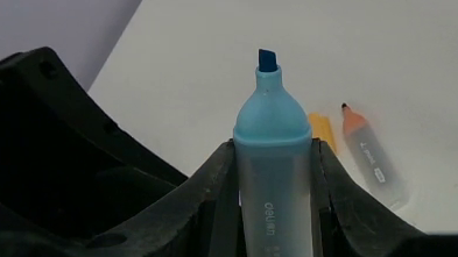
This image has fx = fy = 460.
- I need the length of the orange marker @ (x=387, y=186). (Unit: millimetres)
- 93 mm
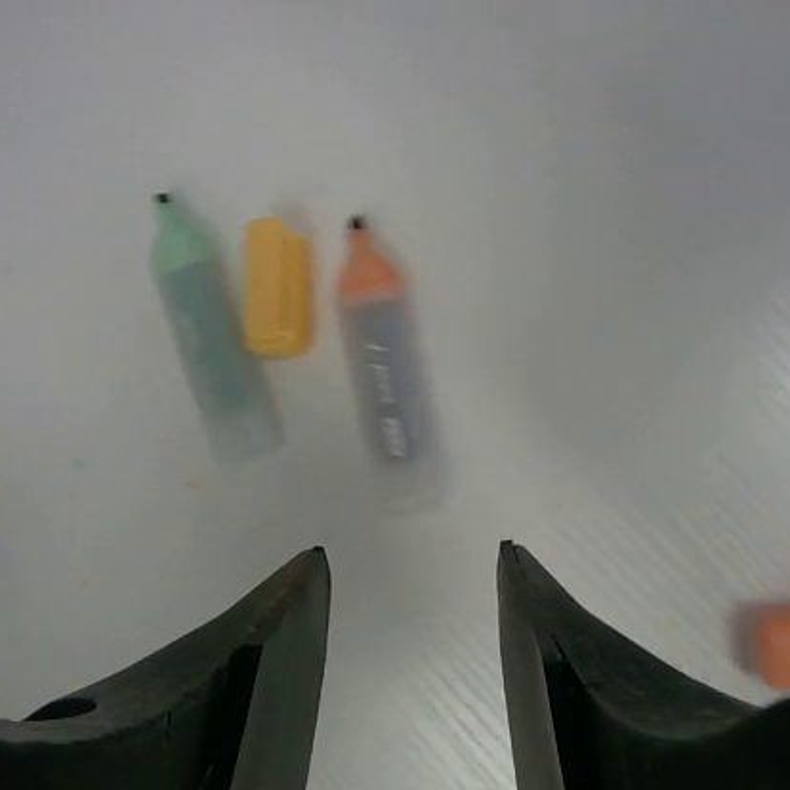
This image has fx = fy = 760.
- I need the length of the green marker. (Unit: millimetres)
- 101 mm
